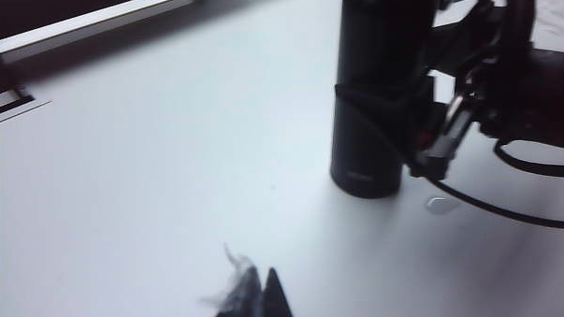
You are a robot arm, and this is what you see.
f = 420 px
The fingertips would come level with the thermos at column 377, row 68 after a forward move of 20.8 cm.
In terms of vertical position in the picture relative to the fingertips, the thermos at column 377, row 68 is further up.
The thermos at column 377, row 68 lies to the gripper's right.
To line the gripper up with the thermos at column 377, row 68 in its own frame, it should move 6.0 cm right and 3.5 cm down.
